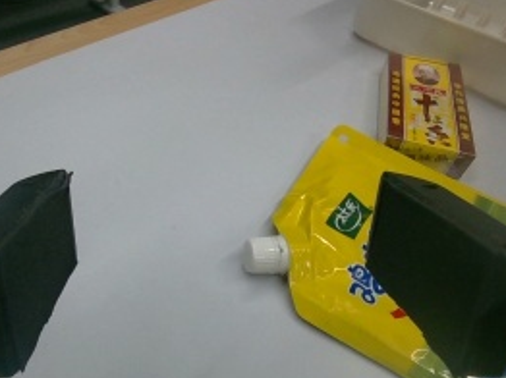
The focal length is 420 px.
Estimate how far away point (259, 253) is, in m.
0.226
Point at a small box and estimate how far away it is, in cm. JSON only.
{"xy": [425, 130], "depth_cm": 29.4}
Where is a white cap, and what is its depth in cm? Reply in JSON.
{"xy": [267, 255], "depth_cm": 22.6}
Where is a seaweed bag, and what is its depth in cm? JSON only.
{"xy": [342, 301], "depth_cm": 22.1}
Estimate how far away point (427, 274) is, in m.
0.087
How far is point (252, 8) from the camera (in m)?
0.454
